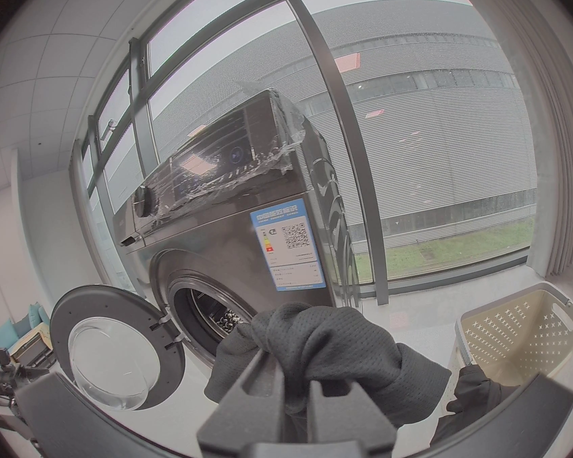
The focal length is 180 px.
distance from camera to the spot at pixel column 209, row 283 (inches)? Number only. 11.7
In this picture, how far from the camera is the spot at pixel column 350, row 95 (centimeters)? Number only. 68.1
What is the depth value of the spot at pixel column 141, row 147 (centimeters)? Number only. 115.3
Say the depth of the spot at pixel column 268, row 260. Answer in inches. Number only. 8.5
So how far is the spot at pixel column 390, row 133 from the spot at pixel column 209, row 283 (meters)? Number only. 0.920
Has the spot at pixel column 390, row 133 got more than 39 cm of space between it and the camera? yes
